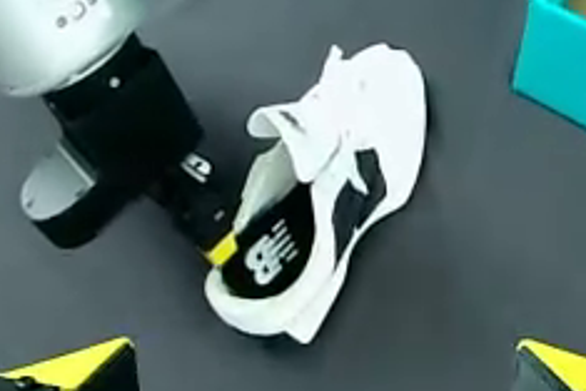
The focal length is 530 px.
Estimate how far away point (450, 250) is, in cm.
45.2
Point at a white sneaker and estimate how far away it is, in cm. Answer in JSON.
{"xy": [347, 138], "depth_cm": 42.4}
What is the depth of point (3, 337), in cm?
50.7
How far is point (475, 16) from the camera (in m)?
0.538
